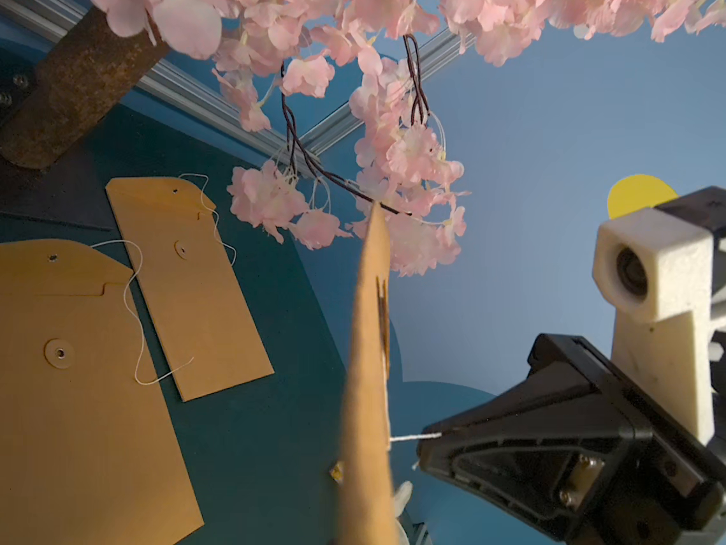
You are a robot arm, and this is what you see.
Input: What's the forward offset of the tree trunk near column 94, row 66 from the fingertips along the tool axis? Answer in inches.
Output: Approximately 11.6in
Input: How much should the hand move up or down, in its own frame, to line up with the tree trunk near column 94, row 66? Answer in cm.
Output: Up: 9.0cm
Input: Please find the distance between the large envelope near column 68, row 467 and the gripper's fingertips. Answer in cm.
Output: Approximately 30.5cm
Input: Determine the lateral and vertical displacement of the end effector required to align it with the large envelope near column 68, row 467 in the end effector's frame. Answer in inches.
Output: Left: 8.1in; down: 6.0in
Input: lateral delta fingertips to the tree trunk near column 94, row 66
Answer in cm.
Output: Left: 19.1cm
